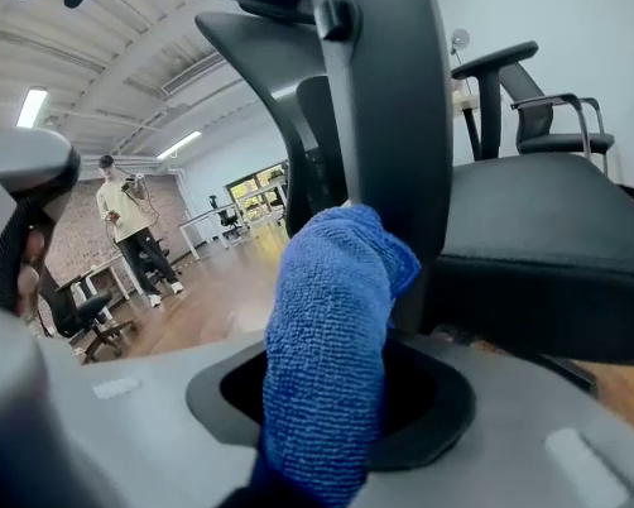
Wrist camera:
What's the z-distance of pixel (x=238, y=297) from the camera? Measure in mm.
1325 mm or so.
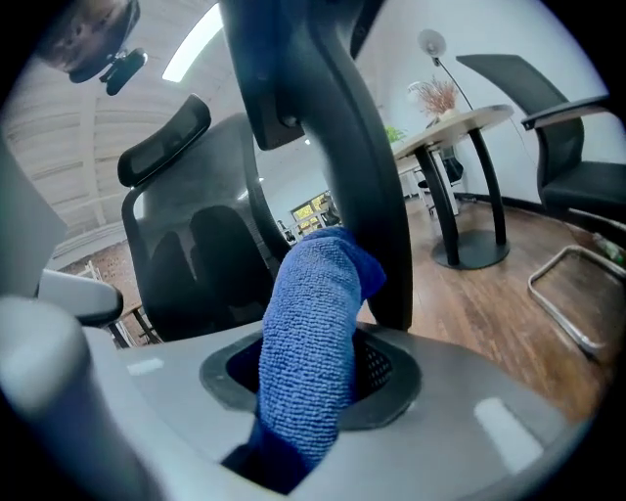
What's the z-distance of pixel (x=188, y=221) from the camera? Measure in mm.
287 mm or so.
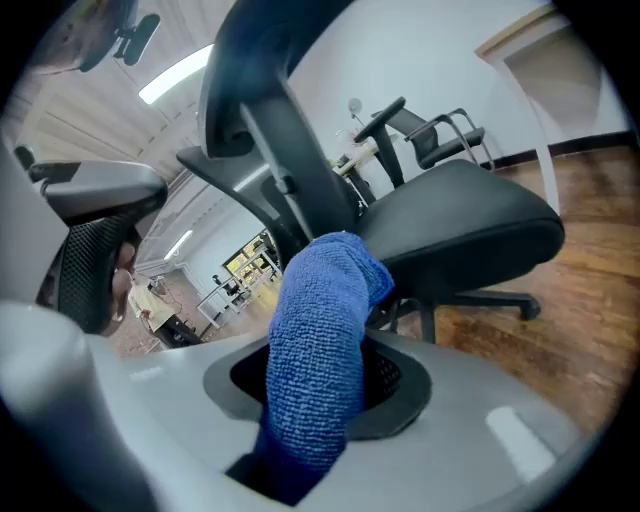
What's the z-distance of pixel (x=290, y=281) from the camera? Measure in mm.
86 mm or so.
